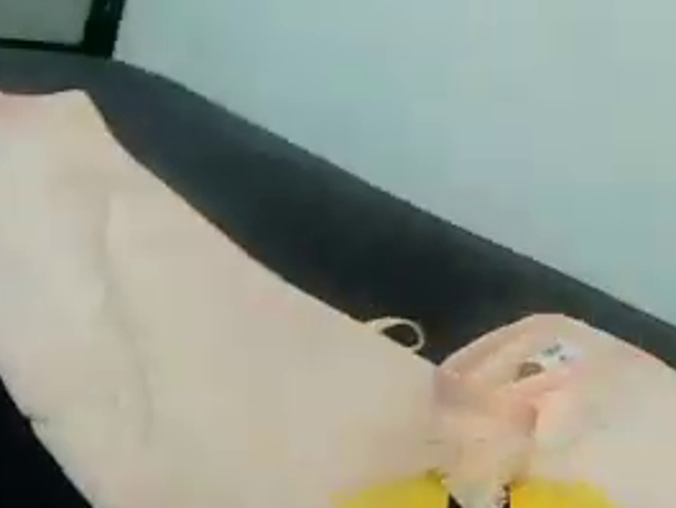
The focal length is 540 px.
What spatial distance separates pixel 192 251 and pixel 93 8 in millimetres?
845

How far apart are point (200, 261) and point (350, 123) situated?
39.4cm

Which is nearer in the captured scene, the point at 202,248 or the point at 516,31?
the point at 202,248

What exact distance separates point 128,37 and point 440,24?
0.63 metres

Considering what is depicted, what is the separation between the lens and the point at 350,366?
230mm

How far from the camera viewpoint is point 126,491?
150mm

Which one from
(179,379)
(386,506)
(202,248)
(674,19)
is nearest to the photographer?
(386,506)

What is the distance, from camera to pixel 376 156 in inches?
24.33

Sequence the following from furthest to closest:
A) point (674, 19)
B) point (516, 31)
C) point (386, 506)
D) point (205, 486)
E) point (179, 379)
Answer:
point (516, 31), point (674, 19), point (179, 379), point (205, 486), point (386, 506)

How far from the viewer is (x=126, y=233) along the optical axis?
283 mm

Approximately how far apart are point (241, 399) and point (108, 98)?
522 mm

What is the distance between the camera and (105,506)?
0.15 m

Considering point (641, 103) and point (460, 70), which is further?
point (460, 70)

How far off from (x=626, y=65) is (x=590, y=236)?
6.92 inches

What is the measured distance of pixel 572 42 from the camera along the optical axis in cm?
46.2

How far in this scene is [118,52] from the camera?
2.978ft

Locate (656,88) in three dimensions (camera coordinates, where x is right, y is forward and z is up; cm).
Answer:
(29.3, 42.2, 15.8)

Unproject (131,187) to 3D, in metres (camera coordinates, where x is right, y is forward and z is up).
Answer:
(-0.141, 0.340, 0.041)

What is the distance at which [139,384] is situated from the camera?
193 mm

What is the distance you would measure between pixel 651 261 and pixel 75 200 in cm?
49.0

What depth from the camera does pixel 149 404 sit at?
185mm

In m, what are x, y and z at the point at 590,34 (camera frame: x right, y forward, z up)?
(0.237, 0.450, 0.217)

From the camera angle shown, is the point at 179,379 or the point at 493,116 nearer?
the point at 179,379
